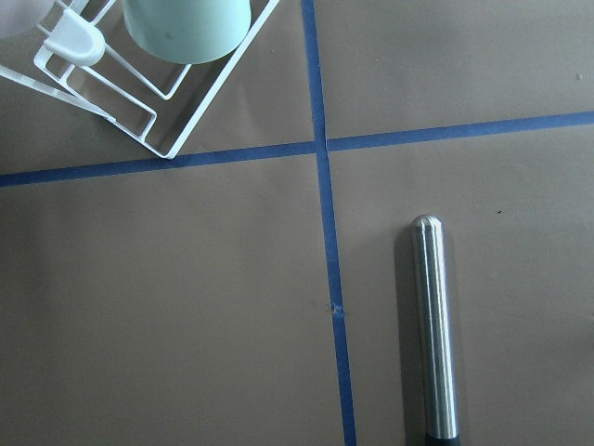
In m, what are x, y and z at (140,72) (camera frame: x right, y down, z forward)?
(-0.127, -0.124, 0.350)

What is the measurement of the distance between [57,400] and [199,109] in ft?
0.899

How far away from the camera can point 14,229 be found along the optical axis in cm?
36.1

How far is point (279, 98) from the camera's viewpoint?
0.348 meters

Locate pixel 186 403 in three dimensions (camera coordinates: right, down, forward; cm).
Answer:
(-9.4, 15.0, 36.4)

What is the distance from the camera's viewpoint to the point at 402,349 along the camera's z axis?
35.6cm

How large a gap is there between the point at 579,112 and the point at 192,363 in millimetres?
373

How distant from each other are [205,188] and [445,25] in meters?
0.231

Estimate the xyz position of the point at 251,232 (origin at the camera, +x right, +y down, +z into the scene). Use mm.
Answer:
(-37, 6, 355)

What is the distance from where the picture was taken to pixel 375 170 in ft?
1.144

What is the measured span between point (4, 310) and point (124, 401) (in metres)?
0.128

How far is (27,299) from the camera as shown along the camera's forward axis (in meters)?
0.364

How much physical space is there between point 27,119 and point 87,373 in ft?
0.718

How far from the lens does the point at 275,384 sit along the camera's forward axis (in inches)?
14.21

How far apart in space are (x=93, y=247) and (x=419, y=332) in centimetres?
27.7

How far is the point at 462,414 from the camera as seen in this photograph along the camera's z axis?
0.357 m

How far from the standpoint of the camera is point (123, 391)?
14.39 inches

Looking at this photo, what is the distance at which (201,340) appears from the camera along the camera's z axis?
0.361 metres
